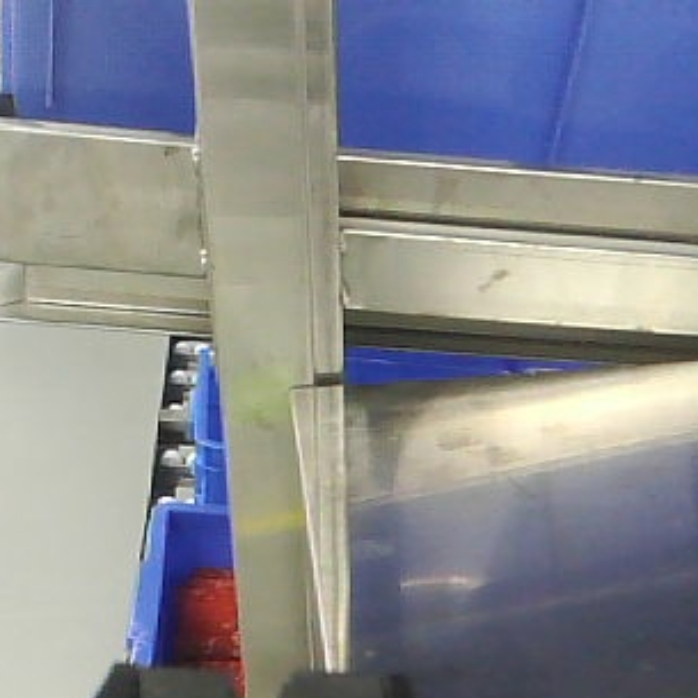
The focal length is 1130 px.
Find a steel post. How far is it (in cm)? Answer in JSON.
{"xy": [264, 344], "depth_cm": 56.2}
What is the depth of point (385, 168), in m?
0.572
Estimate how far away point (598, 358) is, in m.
0.600
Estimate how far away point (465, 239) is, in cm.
55.6
